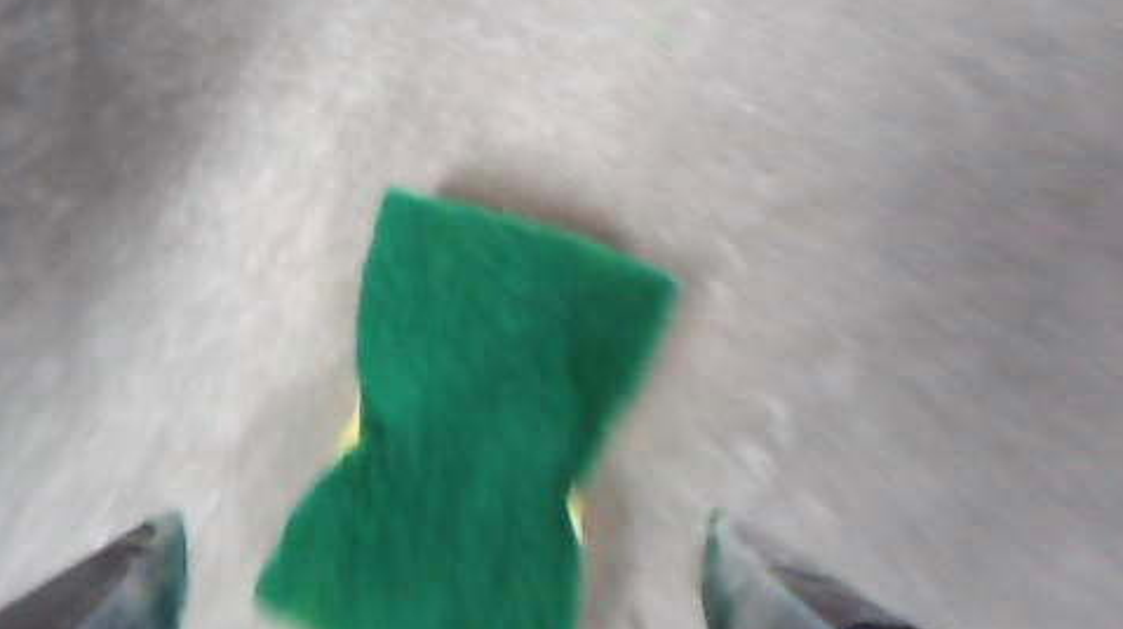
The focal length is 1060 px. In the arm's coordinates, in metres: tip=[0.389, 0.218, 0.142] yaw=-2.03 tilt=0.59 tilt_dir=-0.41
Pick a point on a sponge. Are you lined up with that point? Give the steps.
Sponge: pixel (508, 332)
Spot straight below the gripper: (453, 549)
Offset right in the image ≈ 0.011 m
Offset up in the image ≈ 0.046 m
Image right, in the arm's axes = (cos(yaw), sin(yaw)) = (cos(-2.03), sin(-2.03)) = (-0.443, -0.896)
Image up, in the arm's axes = (-sin(yaw), cos(yaw)) = (0.896, -0.443)
Move = offset right · image right + offset up · image up = 0.011 · (-0.443, -0.896) + 0.046 · (0.896, -0.443) = (0.036, -0.030) m
New position = tip + move = (0.389, 0.218) + (0.036, -0.030) = (0.425, 0.188) m
Distance to move = √(0.036² + (-0.030)²) = 0.047 m
Lined up (within 0.02 m)? 0.047 ≥ 0.02, so no
